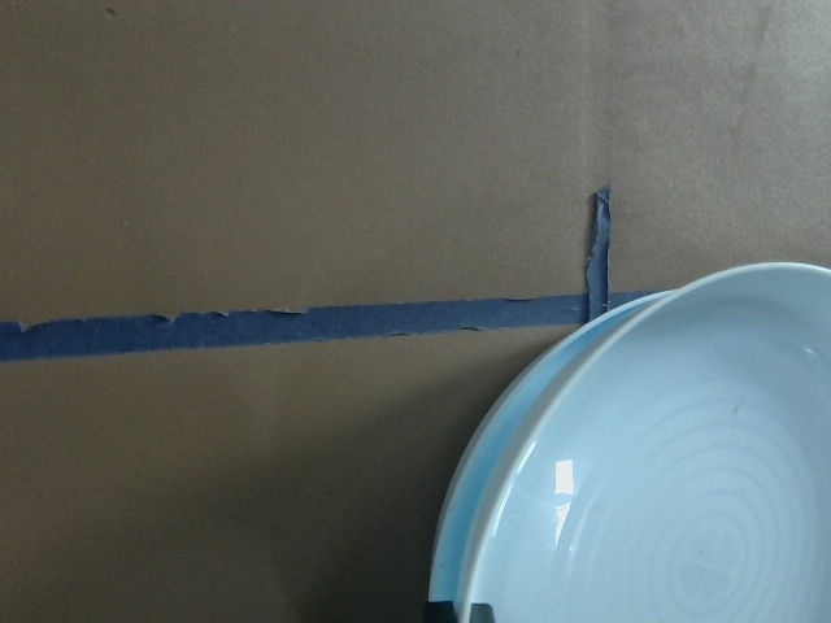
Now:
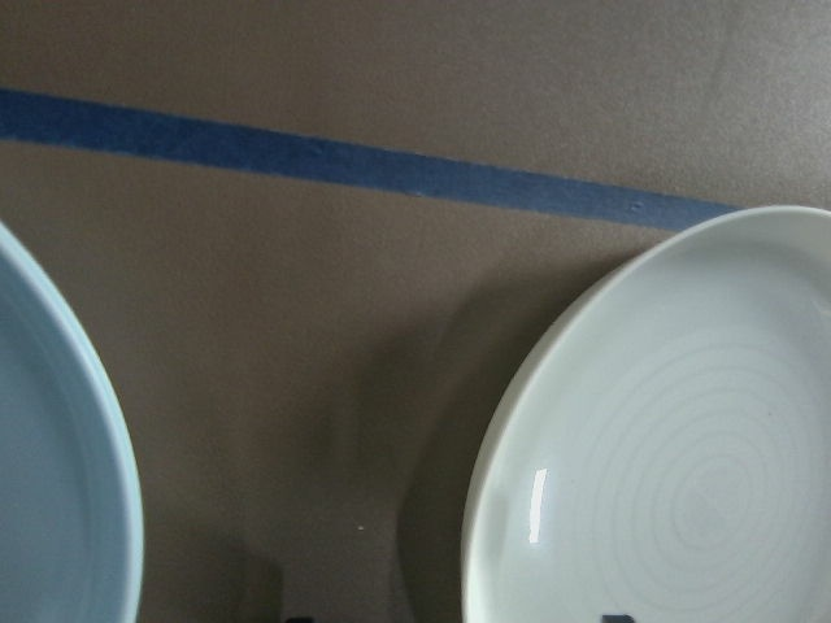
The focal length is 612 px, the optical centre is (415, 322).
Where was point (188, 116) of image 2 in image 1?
out of view
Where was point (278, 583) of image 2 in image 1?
out of view
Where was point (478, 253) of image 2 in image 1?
out of view
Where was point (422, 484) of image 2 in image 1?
out of view
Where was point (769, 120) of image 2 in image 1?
out of view
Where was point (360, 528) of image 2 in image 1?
out of view
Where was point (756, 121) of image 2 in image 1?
out of view
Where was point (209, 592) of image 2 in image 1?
out of view
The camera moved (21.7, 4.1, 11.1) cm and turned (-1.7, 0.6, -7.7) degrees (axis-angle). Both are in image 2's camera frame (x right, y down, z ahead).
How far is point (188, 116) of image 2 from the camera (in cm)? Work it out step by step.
Same point in image 1: out of view, so can't triangulate
Estimated depth ≈ 13.1 cm
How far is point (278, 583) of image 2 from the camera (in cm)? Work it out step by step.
Same point in image 1: out of view, so can't triangulate
Estimated depth ≈ 15.3 cm
